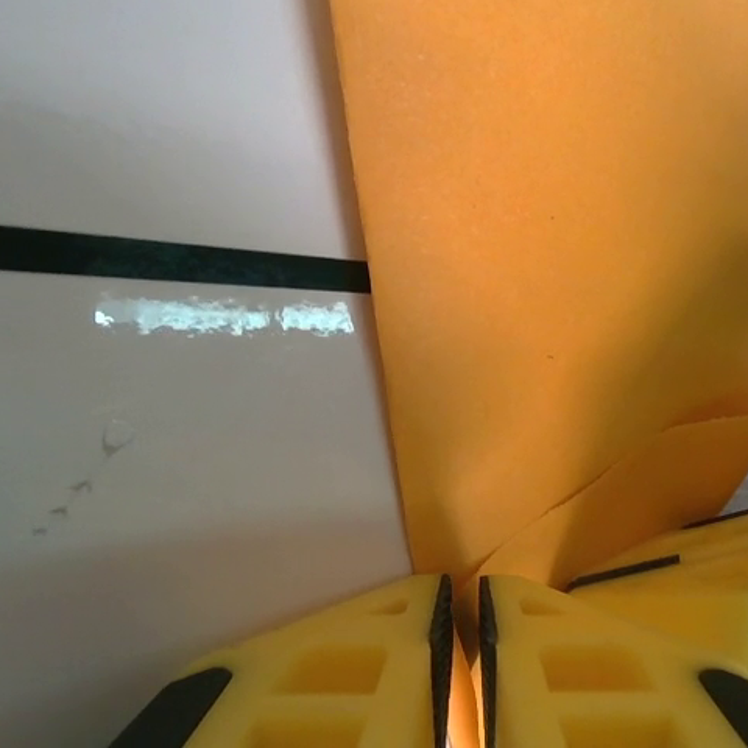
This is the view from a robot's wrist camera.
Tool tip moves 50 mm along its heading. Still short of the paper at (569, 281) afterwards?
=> nope
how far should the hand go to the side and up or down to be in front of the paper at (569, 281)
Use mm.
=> 17 mm right, 42 mm up
